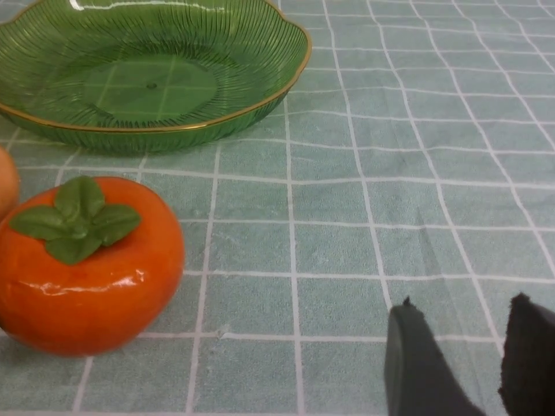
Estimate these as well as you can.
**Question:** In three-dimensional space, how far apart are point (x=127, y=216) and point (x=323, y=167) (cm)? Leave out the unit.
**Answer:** 16.5

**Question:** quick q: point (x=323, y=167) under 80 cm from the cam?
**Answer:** Yes

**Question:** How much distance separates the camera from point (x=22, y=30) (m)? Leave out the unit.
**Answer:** 0.418

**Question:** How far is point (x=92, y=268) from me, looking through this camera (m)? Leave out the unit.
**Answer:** 0.209

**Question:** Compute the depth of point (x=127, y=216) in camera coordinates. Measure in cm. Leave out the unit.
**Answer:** 22.9

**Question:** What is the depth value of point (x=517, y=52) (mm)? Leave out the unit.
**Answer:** 501

